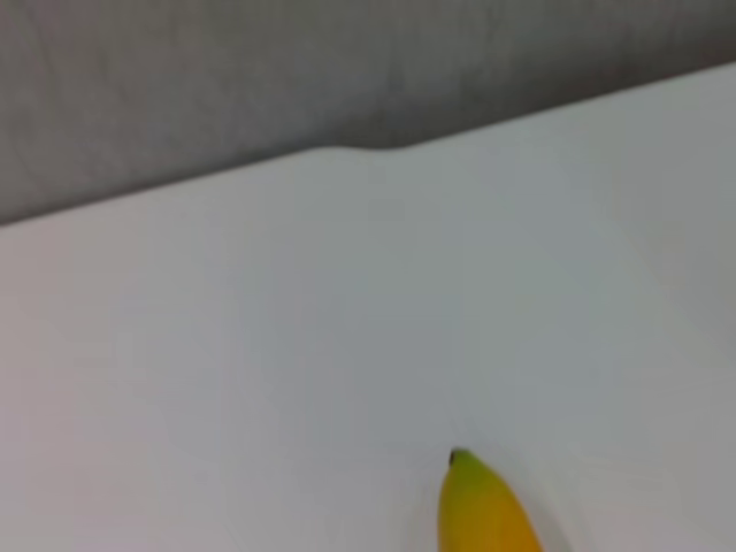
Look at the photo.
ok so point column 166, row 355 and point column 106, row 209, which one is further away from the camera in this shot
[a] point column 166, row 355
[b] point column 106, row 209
[b] point column 106, row 209
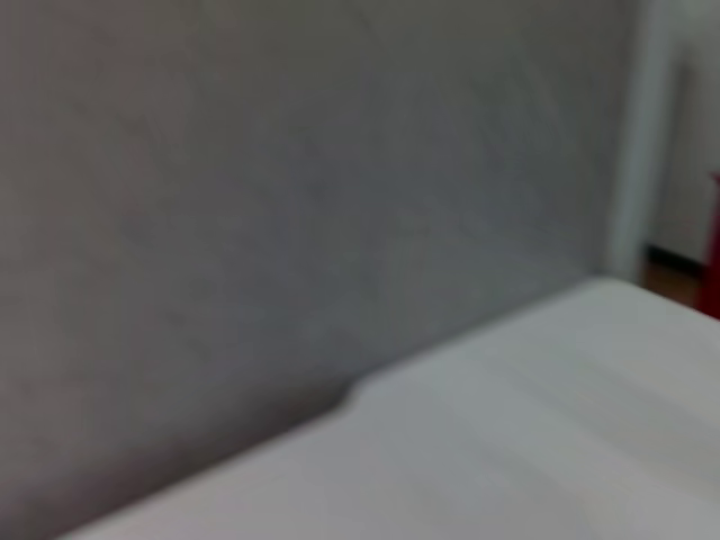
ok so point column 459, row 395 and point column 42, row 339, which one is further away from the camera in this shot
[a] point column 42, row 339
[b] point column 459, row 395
[b] point column 459, row 395
